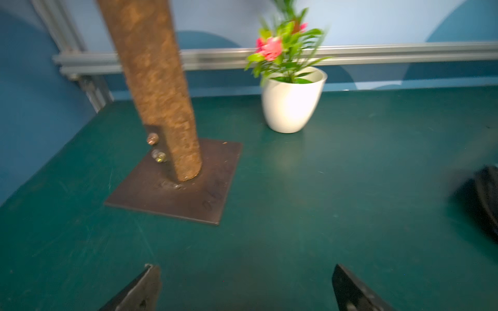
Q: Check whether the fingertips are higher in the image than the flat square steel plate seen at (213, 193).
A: no
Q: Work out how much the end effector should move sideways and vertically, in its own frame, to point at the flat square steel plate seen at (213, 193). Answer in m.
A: left 0.04 metres, down 0.04 metres
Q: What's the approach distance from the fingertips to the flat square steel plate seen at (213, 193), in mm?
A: about 106 millimetres
